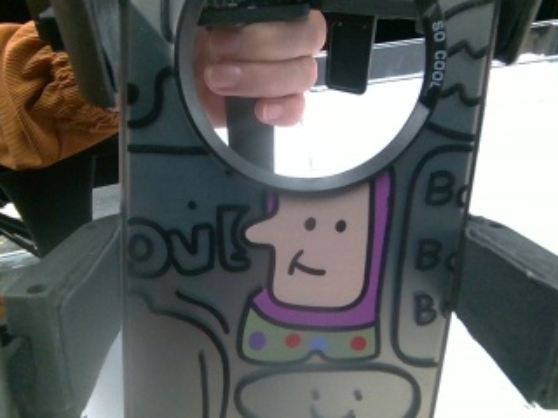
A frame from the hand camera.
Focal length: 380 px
What's the as-the-crow-flies distance from pixel (81, 330) to pixel (469, 279)?
(a) 267 mm (b) 76 mm (c) 40 mm (d) 142 mm
(b) 76 mm
Compare pixel (149, 136) with pixel (227, 65): which one is closer to the camera?
(a) pixel (149, 136) (b) pixel (227, 65)
(a) pixel (149, 136)
What is the Euclidean distance between pixel (417, 171) and pixel (450, 262)? No need to be exact.
21 mm.
Could you work out the distance between pixel (227, 65) and pixel (149, 136)?
(a) 87 mm (b) 56 mm (c) 207 mm (d) 134 mm
(a) 87 mm
For this image, determine the depth of pixel (81, 330).
(a) 178 mm (b) 127 mm (c) 90 mm (d) 64 mm
(d) 64 mm
Depth of pixel (469, 279) from the viewer?
(a) 158 mm (b) 80 mm
(b) 80 mm
How far back from the lens is pixel (450, 262)?
(a) 122 mm (b) 80 mm
(b) 80 mm
